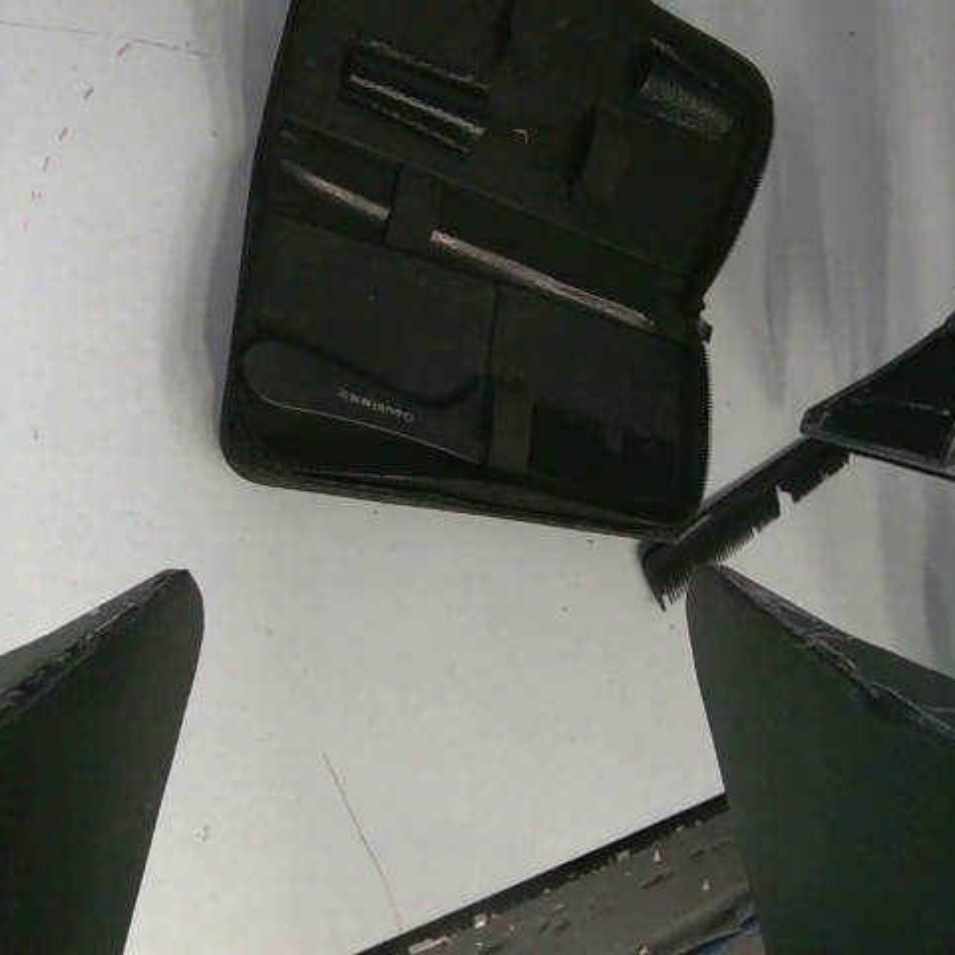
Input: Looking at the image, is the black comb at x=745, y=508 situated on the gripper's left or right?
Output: Right
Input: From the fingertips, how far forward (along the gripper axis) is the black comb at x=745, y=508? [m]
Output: Approx. 0.172 meters
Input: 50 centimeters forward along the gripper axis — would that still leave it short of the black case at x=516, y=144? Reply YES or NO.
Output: NO
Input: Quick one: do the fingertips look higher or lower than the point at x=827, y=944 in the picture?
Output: Higher
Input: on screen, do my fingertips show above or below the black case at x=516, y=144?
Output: Below
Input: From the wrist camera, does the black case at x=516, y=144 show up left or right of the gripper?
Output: Right
